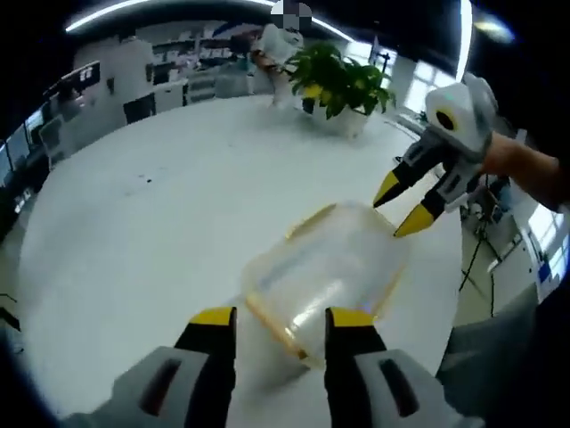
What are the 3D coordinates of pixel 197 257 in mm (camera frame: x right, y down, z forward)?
(-108, 46, 218)

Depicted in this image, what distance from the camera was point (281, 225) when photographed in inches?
10.79

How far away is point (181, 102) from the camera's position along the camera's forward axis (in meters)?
1.965

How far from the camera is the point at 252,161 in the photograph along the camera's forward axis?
382mm

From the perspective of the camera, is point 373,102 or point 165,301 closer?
point 165,301

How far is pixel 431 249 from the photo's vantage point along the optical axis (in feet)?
0.937

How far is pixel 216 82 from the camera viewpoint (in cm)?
204.9

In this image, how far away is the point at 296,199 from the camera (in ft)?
1.040

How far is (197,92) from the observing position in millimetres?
2028

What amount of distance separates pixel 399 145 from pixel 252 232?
2.703 ft

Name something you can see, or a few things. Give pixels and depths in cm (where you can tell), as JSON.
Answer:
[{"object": "white worktop", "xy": [134, 232], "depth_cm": 22.3}, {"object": "clear plastic container", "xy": [325, 275]}]

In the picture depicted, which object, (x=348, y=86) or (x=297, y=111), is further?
(x=297, y=111)

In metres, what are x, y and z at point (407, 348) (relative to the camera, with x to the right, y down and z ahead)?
(0.162, 0.165, 0.160)

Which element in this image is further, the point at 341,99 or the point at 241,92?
the point at 241,92

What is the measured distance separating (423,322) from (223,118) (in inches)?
30.32

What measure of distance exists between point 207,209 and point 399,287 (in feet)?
1.022

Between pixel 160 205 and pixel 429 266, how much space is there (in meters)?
0.482

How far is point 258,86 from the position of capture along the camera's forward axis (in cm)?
112.0
